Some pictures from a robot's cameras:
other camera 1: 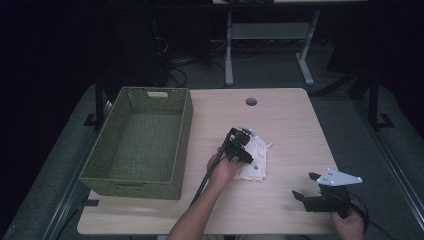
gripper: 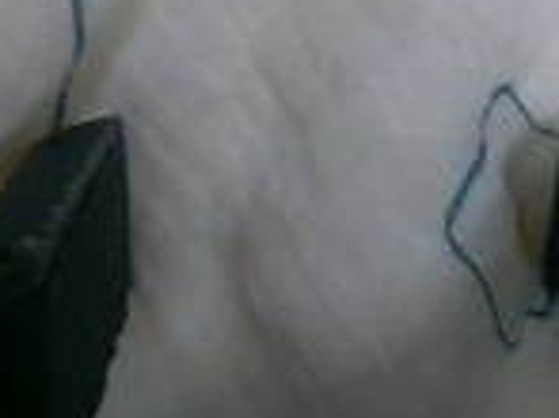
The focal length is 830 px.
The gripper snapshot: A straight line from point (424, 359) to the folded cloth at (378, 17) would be thirty-eight millimetres long.
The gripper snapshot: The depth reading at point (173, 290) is ninety-three millimetres.
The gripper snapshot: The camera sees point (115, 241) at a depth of eighty-seven millimetres.
